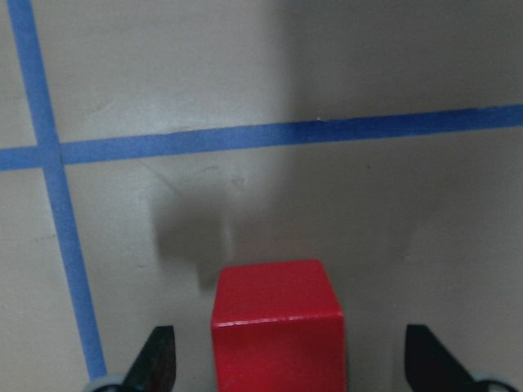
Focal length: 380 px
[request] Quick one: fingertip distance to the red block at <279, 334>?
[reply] It's 0.023 m.
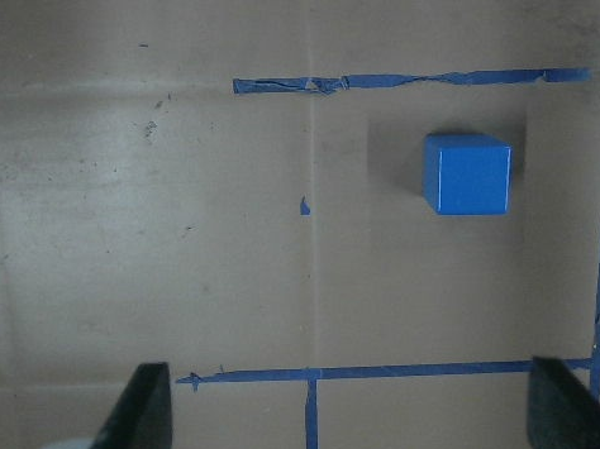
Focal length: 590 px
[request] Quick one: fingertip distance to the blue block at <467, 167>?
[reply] It's 0.266 m.
